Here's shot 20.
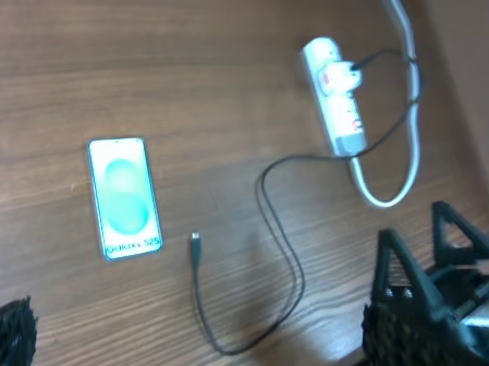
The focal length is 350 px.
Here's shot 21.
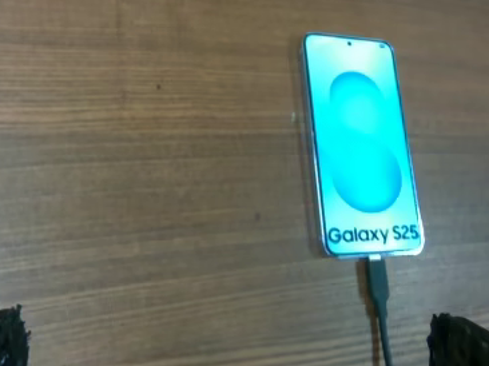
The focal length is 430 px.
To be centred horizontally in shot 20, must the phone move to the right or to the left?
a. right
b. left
a
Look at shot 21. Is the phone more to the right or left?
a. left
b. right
b
